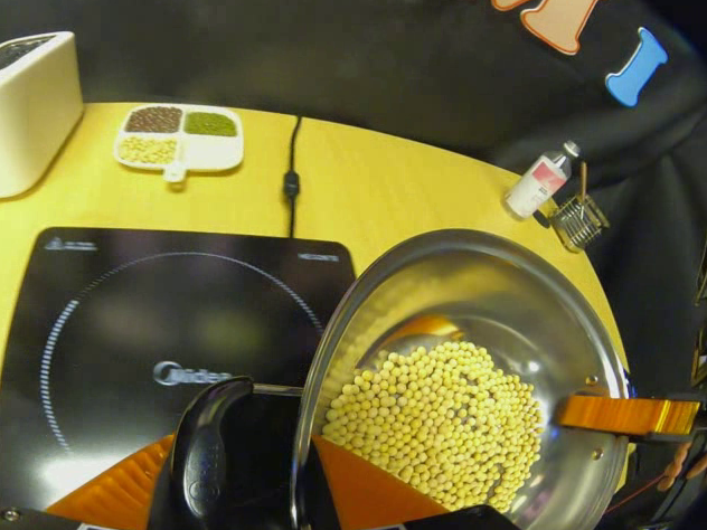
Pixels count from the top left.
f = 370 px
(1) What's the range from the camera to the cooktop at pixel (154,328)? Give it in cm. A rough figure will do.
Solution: Around 19 cm.
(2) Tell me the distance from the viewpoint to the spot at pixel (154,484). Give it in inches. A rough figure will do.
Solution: About 3 in.
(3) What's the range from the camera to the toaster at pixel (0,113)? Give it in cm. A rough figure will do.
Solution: That's 14 cm.
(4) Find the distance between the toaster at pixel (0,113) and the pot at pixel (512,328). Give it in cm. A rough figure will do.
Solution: Straight line: 43 cm.
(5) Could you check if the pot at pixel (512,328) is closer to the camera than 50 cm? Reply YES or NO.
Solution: YES
